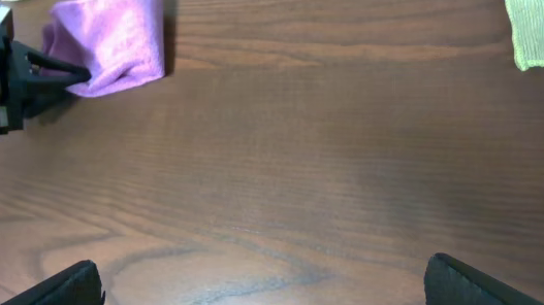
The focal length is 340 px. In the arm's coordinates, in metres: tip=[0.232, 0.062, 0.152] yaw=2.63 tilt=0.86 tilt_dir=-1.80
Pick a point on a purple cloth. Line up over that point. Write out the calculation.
Purple cloth: at (103, 35)
Spot straight below the gripper: (326, 293)
Error right in the image ≈ -0.214 m
Error up in the image ≈ 0.258 m
Image right, in the arm's axes = (cos(yaw), sin(yaw)) = (cos(2.63), sin(2.63)) = (-0.872, 0.490)
Image up, in the arm's axes = (-sin(yaw), cos(yaw)) = (-0.490, -0.872)
Move = error right × image right + error up × image up = -0.214 × (-0.872, 0.490) + 0.258 × (-0.490, -0.872) = (0.060, -0.330) m
New position = tip + move = (0.232, 0.062) + (0.060, -0.330) = (0.292, -0.268) m
Length of the move = √(0.060² + (-0.330)²) = 0.335 m
Lined up already (within 0.02 m)? 0.335 ≥ 0.02, so no
